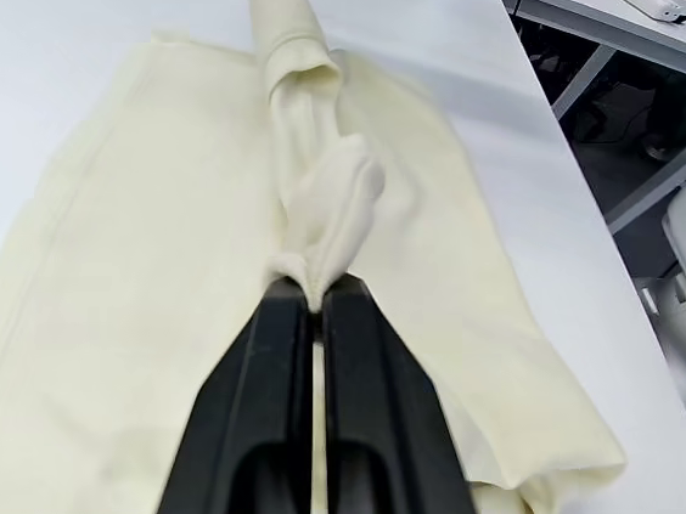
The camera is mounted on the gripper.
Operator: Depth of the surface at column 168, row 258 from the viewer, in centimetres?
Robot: Somewhere near 20.0 cm.
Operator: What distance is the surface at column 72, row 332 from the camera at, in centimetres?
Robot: It's roughly 16.9 cm from the lens.
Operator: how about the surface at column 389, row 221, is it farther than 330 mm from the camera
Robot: no
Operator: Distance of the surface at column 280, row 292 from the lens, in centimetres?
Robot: Estimated at 7.7 cm.
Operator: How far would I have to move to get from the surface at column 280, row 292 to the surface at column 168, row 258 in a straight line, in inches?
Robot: Around 5.8 in.
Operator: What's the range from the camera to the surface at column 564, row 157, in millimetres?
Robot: 348 mm or so.
